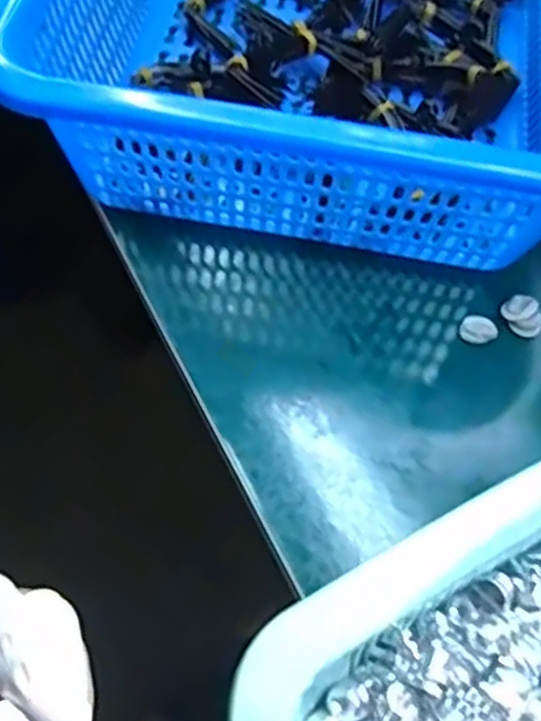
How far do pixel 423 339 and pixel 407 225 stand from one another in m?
0.068

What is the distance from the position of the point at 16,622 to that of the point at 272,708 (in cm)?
10.8

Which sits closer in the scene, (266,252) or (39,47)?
(39,47)

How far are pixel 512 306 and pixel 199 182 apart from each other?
0.201 m

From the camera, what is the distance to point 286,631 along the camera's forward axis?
0.263 meters

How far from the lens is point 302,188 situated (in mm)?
418

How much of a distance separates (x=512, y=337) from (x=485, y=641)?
0.729 ft

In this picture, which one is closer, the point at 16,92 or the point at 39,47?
the point at 16,92

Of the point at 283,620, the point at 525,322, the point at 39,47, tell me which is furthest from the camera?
the point at 525,322

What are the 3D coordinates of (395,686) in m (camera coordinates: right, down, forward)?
(0.044, 0.116, 0.278)

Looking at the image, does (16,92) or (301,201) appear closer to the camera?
(16,92)

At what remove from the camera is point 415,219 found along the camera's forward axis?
1.414ft

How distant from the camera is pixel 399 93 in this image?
55.1cm

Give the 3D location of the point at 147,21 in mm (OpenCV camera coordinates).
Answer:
(-92, -255, 558)

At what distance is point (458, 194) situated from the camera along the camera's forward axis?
1.328ft

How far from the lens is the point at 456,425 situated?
1.443 feet

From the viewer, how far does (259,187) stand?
1.396 feet

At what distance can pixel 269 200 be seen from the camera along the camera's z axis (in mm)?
437

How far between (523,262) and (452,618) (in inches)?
10.57

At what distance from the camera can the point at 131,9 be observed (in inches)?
20.99

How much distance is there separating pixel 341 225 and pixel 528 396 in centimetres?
14.9

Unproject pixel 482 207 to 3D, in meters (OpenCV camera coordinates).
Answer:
(0.113, -0.082, 0.412)

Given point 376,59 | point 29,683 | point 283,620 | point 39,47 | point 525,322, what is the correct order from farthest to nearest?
1. point 376,59
2. point 525,322
3. point 39,47
4. point 283,620
5. point 29,683
